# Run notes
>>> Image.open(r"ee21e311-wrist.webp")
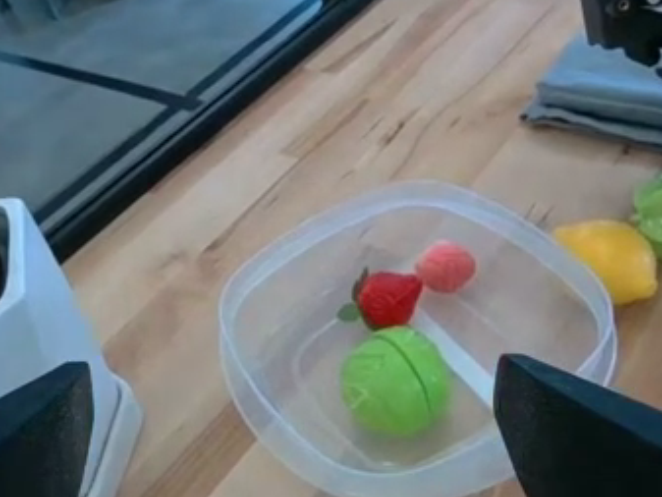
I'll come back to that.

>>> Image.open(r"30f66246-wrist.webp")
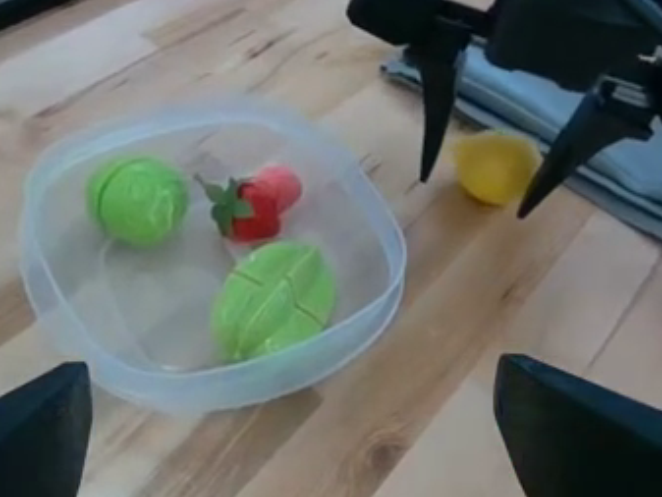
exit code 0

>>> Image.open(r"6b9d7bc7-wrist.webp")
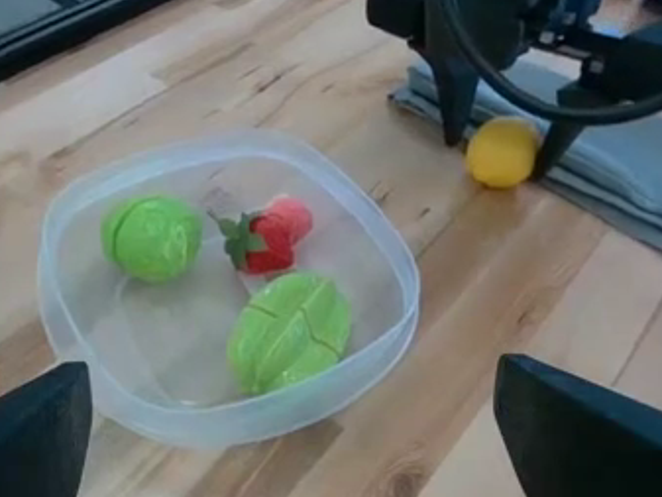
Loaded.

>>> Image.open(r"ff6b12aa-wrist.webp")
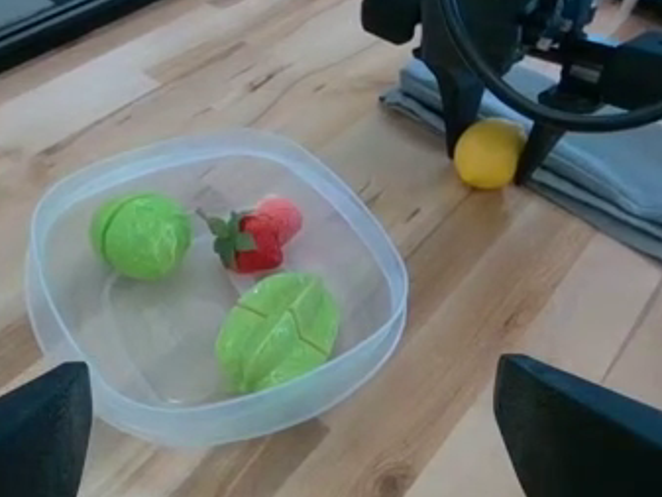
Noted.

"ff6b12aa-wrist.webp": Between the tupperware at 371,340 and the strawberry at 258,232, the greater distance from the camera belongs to the strawberry.
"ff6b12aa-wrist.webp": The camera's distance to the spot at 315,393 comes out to 26.9 cm.
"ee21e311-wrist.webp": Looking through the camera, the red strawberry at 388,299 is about 35.2 cm away.
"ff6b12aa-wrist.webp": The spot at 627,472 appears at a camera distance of 8.0 cm.
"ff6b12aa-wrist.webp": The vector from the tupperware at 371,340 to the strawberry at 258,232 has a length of 10.0 cm.
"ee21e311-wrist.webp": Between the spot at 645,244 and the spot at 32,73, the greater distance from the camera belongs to the spot at 32,73.
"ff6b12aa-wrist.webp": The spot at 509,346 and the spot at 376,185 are 13.7 cm apart.
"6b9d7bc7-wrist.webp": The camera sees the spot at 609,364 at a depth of 35.9 cm.
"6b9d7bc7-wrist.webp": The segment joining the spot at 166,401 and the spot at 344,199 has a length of 14.3 cm.
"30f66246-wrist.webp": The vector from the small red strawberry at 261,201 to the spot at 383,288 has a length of 7.9 cm.
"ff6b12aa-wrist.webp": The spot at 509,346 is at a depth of 36.0 cm.
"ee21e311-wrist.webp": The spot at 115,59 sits 294.7 cm from the camera.
